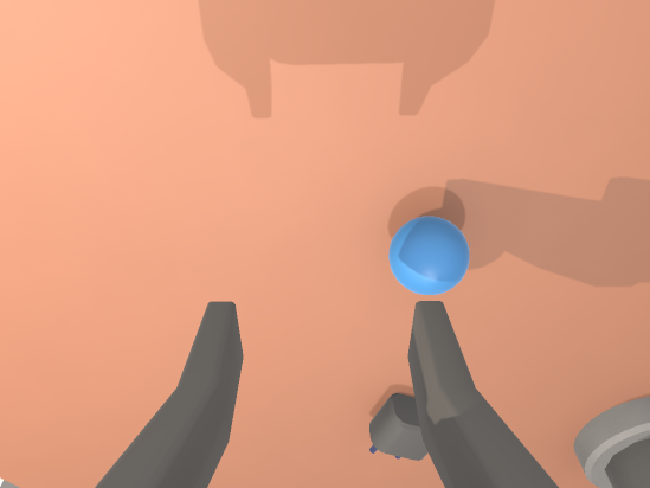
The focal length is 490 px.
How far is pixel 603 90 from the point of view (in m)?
0.20

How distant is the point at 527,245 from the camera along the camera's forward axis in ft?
0.81

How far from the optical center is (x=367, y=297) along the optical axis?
265 millimetres

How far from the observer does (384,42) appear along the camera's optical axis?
0.19 metres

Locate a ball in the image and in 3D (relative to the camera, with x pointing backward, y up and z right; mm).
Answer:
(429, 255), at (-208, -5, 44)

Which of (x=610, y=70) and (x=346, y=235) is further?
(x=346, y=235)

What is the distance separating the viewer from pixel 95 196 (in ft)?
0.74

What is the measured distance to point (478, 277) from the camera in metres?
0.26

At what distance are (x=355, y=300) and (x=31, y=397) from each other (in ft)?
0.72

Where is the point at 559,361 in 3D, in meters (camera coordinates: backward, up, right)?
(-0.298, -0.072, 0.142)

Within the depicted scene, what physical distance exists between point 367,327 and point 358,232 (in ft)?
0.22

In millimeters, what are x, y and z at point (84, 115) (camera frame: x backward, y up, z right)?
(-203, 53, -100)

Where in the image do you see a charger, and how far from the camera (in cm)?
(398, 429), 29.5 cm

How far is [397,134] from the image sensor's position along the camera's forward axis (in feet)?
0.69

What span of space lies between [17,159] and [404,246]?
0.17 meters

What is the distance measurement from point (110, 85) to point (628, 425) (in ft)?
1.15

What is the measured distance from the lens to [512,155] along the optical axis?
0.22 m
